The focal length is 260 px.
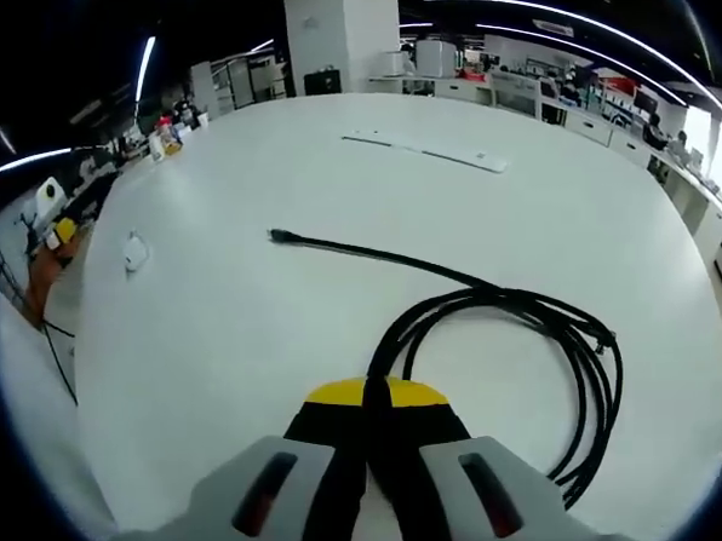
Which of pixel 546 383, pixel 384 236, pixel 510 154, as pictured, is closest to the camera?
pixel 546 383

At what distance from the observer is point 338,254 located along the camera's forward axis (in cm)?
20.6

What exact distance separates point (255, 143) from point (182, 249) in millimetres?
393

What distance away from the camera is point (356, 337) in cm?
15.2

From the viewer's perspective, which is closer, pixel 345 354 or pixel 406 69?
pixel 345 354

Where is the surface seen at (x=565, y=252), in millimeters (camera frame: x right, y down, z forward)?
(185, -16, 178)

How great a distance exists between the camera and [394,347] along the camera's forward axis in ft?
0.463

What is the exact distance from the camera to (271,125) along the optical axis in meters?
0.653

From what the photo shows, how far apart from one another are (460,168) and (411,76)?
240.4 cm

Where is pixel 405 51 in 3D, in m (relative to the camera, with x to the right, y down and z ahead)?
(0.428, -2.335, 1.944)

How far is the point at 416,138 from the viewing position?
1.303 feet

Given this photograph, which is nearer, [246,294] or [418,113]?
[246,294]

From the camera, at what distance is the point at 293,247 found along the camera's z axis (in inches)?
8.64

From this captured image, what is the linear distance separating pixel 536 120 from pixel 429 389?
887 mm

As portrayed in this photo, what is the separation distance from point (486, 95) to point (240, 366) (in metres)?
2.384

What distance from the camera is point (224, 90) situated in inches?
183.88

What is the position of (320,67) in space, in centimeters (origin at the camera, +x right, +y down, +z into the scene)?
(-53.8, -248.2, 237.2)

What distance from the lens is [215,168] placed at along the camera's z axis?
1.433 ft

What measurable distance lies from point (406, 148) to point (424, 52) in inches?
91.17

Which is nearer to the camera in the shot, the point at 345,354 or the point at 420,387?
the point at 420,387

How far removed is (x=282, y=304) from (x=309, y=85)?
10.411 ft

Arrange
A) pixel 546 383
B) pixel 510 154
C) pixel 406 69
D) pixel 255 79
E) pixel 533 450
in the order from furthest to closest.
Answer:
pixel 255 79, pixel 406 69, pixel 510 154, pixel 546 383, pixel 533 450

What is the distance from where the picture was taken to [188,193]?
0.373 meters
